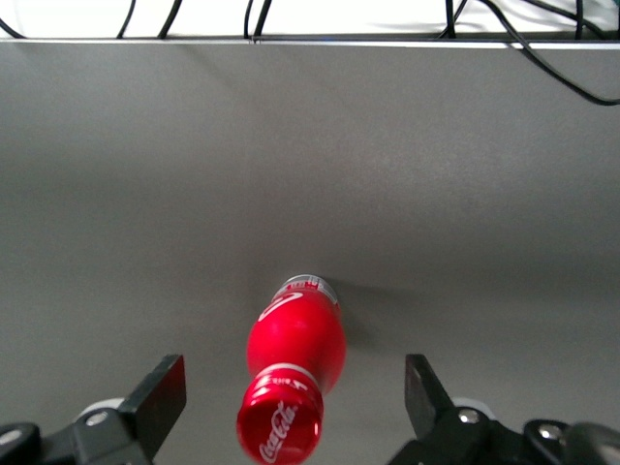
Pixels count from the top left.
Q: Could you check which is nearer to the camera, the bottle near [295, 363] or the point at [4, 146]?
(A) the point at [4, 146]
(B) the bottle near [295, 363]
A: (B) the bottle near [295, 363]
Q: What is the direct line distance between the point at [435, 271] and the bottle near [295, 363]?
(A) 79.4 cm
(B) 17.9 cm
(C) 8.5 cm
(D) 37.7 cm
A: (B) 17.9 cm
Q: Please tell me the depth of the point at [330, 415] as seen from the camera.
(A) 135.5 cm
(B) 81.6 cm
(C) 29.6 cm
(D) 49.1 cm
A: (C) 29.6 cm
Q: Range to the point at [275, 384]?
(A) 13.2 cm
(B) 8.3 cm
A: (A) 13.2 cm
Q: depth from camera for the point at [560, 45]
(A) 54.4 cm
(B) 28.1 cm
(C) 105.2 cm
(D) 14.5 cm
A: (B) 28.1 cm
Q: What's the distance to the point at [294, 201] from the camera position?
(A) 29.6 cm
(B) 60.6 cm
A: (A) 29.6 cm
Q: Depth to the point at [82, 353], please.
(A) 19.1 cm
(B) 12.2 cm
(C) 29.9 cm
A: (C) 29.9 cm
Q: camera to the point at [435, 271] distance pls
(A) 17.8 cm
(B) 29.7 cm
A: (B) 29.7 cm
